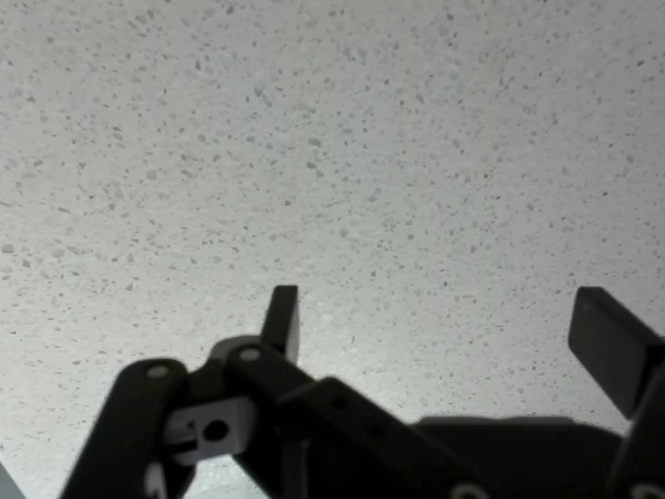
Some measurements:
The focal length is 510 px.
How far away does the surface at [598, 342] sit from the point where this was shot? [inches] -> Around 5.7 inches.
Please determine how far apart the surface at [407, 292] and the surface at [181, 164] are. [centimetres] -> I'd say 13.4 centimetres.
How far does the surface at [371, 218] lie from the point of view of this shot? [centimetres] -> 25.6 centimetres from the camera.
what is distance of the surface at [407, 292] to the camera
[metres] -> It's about 0.277 metres away.
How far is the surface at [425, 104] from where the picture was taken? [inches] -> The surface at [425, 104] sits about 9.4 inches away.
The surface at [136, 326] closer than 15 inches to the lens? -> yes
